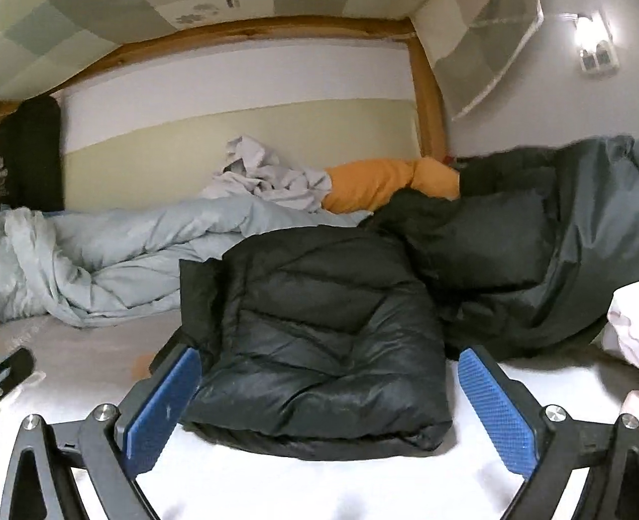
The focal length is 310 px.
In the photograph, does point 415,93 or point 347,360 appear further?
point 415,93

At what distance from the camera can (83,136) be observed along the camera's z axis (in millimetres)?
896

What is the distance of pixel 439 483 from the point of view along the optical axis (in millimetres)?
180

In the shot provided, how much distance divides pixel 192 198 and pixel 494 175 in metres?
0.94

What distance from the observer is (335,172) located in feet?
3.10

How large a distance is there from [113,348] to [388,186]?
0.83 m

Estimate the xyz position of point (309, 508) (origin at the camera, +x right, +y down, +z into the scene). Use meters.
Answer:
(-0.010, 0.188, 0.179)

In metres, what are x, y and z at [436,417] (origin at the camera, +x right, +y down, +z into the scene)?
(0.085, 0.116, 0.195)

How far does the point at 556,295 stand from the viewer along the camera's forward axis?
224 mm

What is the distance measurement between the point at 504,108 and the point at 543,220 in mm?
639

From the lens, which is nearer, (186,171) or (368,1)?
(368,1)

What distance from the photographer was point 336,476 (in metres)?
0.21

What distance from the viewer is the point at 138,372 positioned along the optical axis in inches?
15.80

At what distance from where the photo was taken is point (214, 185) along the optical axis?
2.969 ft

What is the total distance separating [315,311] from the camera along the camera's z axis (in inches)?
10.27

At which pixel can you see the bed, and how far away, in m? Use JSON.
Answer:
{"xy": [331, 496], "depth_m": 0.188}

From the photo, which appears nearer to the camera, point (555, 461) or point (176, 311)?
point (555, 461)

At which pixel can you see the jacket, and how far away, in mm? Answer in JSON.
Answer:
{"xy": [321, 335], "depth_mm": 253}

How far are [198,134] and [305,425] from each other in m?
1.05
